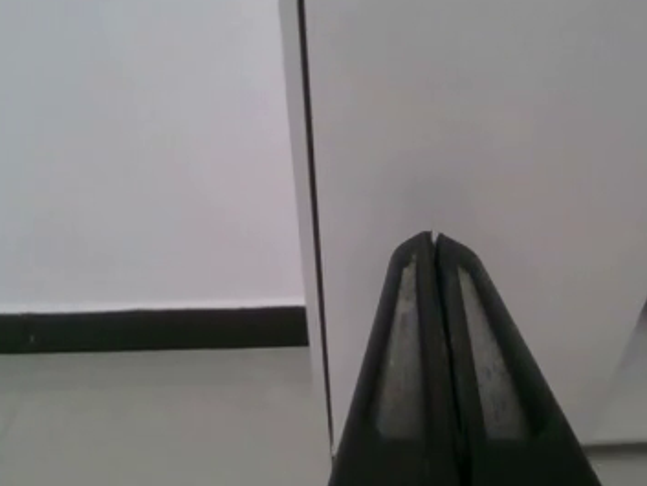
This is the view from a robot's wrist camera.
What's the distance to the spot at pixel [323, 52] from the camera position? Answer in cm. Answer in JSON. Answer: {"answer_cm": 32.2}
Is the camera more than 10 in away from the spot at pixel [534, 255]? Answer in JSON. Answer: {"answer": true}
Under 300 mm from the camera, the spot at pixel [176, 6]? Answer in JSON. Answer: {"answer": false}
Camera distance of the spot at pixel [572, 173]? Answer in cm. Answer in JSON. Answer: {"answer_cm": 37.0}
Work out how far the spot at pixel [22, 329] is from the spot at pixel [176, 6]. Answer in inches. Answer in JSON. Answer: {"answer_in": 19.8}
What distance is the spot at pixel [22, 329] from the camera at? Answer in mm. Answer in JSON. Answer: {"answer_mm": 854}
